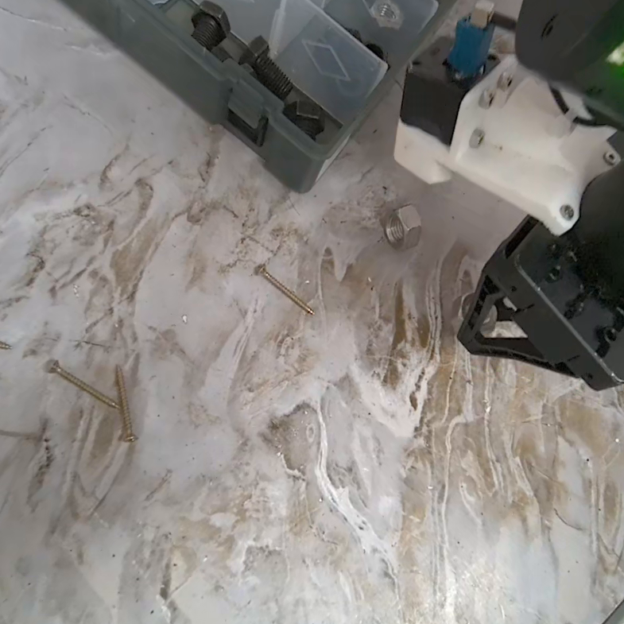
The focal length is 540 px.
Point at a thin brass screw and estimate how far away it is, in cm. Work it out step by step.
Pixel: (53, 368)
Edge pixels: (49, 364), (118, 406)
Size in pixels = √((118 - 49)² + (406 - 364)²) = 81 px
Physical size ≈ 4.0 cm
Distance from the camera = focal length · physical size / size in pixels = 540 · 4.0 / 81 = 26.7 cm
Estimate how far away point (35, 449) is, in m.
0.265
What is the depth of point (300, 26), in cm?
32.0
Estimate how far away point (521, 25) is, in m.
0.157
